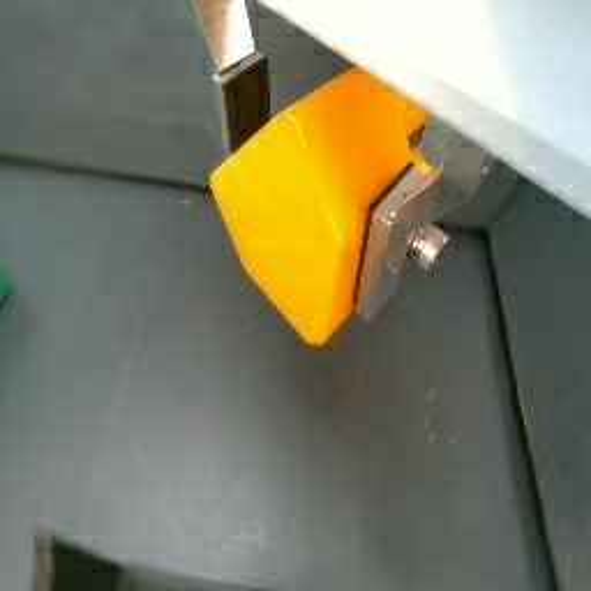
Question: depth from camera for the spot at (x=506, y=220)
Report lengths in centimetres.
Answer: 27.4

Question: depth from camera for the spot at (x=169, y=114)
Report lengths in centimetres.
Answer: 28.9

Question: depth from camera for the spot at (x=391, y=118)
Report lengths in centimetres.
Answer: 12.5

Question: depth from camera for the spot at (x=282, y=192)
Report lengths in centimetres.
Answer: 12.3

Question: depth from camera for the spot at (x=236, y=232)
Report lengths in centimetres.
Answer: 15.5

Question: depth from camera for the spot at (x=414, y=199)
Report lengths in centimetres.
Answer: 10.6

